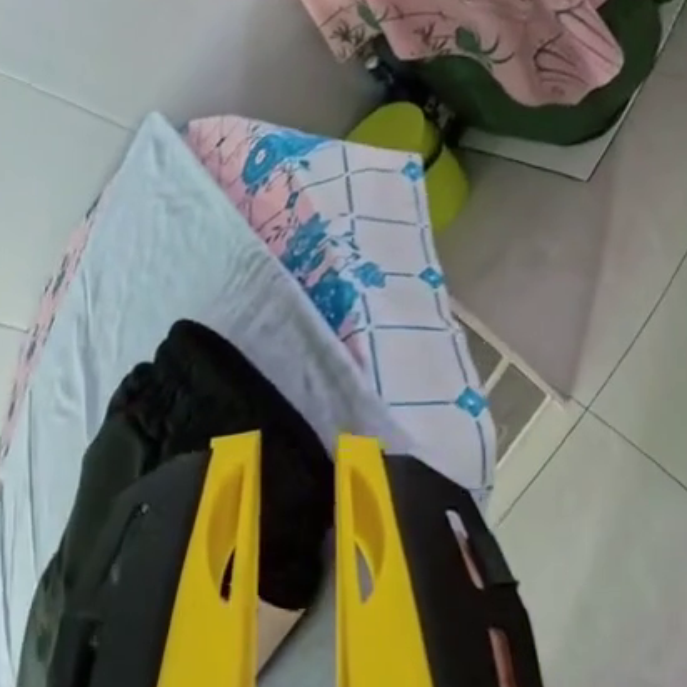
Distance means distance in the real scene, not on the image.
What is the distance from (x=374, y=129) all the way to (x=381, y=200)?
932 millimetres

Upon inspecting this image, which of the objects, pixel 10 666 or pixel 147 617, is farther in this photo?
pixel 10 666

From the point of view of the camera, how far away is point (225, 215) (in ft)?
1.128

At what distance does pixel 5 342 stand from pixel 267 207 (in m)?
0.926

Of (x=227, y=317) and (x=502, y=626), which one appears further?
(x=227, y=317)

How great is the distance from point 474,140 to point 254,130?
0.957 meters

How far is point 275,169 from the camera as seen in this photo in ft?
1.052

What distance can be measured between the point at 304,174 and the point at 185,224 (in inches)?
6.00

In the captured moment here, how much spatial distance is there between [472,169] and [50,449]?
3.603 feet

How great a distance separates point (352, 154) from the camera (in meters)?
0.296

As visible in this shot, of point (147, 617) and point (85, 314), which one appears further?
point (85, 314)

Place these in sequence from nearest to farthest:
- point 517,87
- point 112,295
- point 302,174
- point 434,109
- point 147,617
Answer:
point 147,617 < point 302,174 < point 112,295 < point 517,87 < point 434,109

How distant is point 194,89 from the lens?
3.064ft

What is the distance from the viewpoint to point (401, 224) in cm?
25.6

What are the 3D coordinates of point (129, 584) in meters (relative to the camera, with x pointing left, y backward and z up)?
(0.037, -0.066, -0.040)

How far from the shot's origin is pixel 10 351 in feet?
2.988

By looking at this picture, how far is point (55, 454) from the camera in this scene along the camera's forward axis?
0.516 meters

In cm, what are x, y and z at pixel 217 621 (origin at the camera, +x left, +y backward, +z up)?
(2.0, -6.2, -4.3)

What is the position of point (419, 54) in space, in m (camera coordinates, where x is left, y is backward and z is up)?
(-0.146, -0.793, 0.537)

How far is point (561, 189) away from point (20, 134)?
43.42 inches

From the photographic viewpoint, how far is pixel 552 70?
0.781 m

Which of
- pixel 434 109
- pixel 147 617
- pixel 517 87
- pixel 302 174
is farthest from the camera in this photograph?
pixel 434 109

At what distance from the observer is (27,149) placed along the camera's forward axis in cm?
78.2
